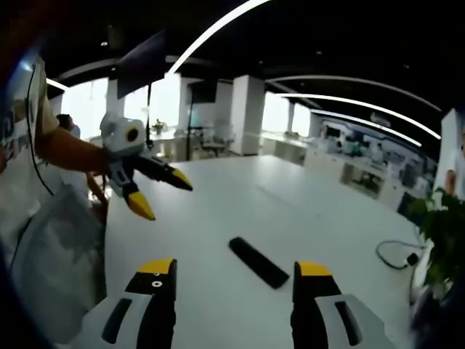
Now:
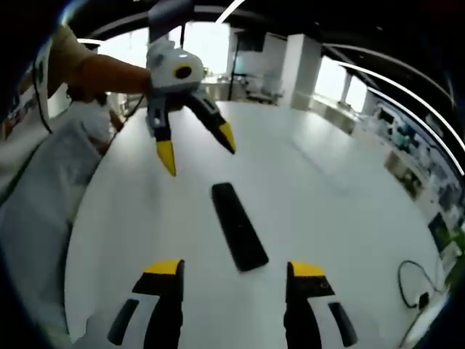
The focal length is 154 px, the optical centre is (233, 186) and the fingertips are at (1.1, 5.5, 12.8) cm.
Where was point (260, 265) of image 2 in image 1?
[284, 281]
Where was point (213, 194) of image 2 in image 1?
[231, 246]
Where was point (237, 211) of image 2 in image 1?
[253, 251]
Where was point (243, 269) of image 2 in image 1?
[274, 287]
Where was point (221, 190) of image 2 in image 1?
[235, 242]
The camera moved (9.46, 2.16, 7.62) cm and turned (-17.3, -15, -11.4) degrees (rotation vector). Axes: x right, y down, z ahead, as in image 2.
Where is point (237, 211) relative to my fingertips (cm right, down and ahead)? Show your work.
Match in image 1: (253, 251)
Lens distortion: small
Without the rotation = (253, 251) rotated by (17.3, 15, 11.4) degrees = (284, 210)
Disparity in x = 284 − 237 = 47 px
Pixels from centre = 284 − 233 = 51 px
Depth = (focal length × move right − pixels from centre × move ahead) ÷ disparity = (154 × 9.46 − 51 × 7.62) ÷ 47 = (1456.84 − 388.62) ÷ 47 = 1068.22 ÷ 47 = 22.7 cm
Right of the camera = (x − centre x) × depth ÷ focal length = (237 − 233) × 22.7 ÷ 154 = 0.6 cm
Down from the camera = (y − centre y) × depth ÷ focal length = (211 − 186) × 22.7 ÷ 154 = 3.7 cm
From the fingertips = (right, down, depth) − fingertips = (0.6, 3.7, 22.7) − (1.1, 5.5, 12.8) = (-0.5, -1.8, 9.9) cm
If I closed now, would that point be between the fingertips? no
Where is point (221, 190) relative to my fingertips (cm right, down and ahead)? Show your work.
Match in image 1: (235, 242)
Lens distortion: small
Without the rotation = (235, 242) rotated by (17.3, 15, 11.4) degrees = (269, 197)
Disparity in x = 269 − 221 = 48 px
Pixels from centre = 269 − 233 = 36 px
Depth = (focal length × move right − pixels from centre × move ahead) ÷ disparity = (154 × 9.46 − 36 × 7.62) ÷ 48 = (1456.84 − 274.32) ÷ 48 = 1182.52 ÷ 48 = 24.6 cm
Right of the camera = (x − centre x) × depth ÷ focal length = (221 − 233) × 24.6 ÷ 154 = -1.9 cm
Down from the camera = (y − centre y) × depth ÷ focal length = (190 − 186) × 24.6 ÷ 154 = 0.6 cm
From the fingertips = (right, down, depth) − fingertips = (-1.9, 0.6, 24.6) − (1.1, 5.5, 12.8) = (-3.0, -4.9, 11.8) cm
If I closed now, would that point be between the fingertips? no
